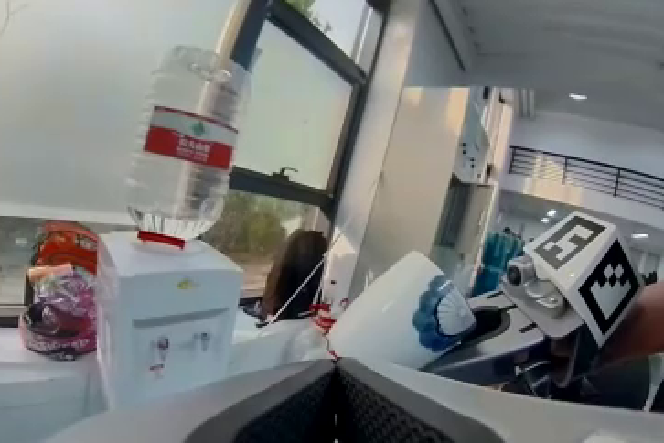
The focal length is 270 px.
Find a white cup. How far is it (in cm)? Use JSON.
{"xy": [414, 315], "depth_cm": 17.4}
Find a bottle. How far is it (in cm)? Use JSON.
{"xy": [198, 97], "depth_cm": 53.8}
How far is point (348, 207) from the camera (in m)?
1.77
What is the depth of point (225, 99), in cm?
58.0
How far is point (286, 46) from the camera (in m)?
1.29
